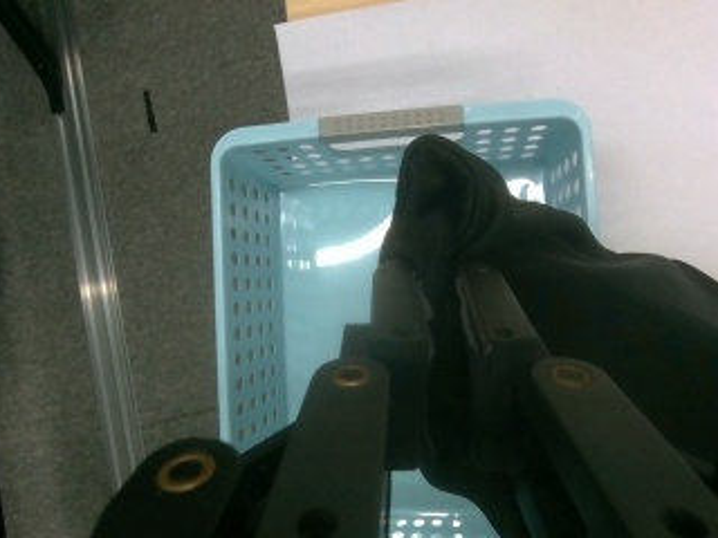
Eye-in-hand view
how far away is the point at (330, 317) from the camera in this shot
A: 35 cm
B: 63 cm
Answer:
A
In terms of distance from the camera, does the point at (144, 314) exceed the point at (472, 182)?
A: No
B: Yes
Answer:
B
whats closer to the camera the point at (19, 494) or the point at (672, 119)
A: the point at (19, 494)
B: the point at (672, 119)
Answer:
B
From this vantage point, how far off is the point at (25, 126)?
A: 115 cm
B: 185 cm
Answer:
A
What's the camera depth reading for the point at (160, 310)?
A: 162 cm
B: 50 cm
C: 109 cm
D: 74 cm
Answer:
C
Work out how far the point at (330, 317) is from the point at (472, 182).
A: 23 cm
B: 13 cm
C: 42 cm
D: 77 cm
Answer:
A
